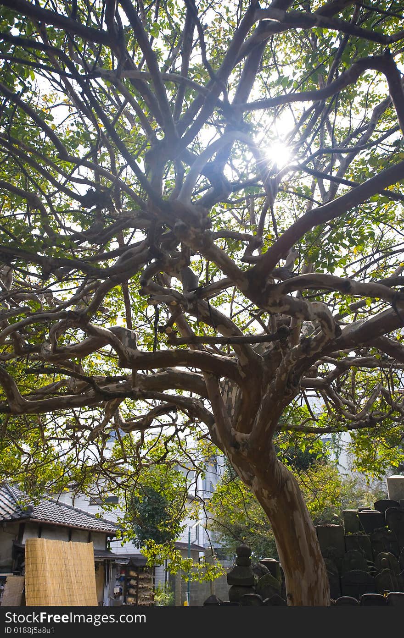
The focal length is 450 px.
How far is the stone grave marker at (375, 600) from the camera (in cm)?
561.7
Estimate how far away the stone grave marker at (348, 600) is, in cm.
584.0
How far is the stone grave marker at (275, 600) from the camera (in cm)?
603.1
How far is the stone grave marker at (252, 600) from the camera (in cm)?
607.8
